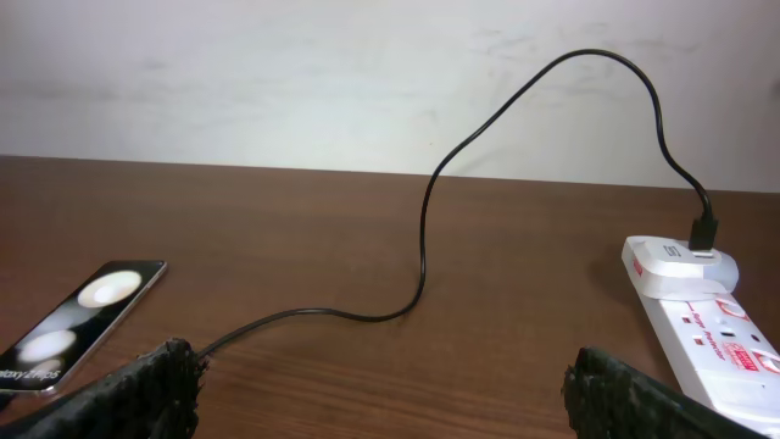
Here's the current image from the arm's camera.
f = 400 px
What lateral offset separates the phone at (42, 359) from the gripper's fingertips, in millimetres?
About 282 millimetres left, I think.
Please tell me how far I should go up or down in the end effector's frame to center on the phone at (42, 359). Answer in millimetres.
Go 166 millimetres down.
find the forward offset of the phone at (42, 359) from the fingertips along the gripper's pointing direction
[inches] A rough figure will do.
About 7 inches, forward only.
